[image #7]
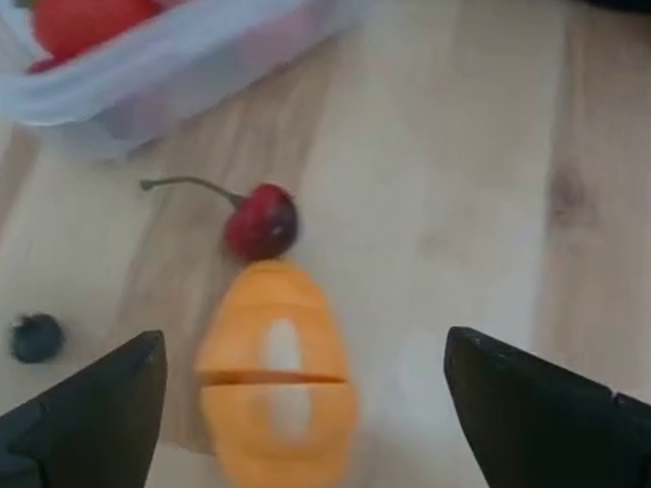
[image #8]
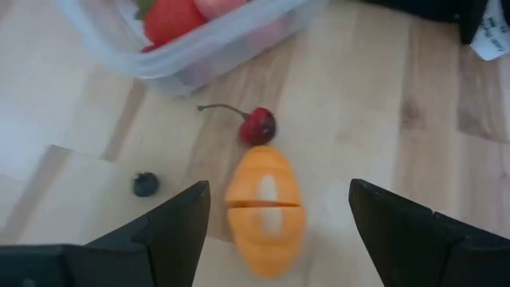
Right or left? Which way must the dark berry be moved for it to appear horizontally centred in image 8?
Right.

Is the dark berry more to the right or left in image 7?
Left.

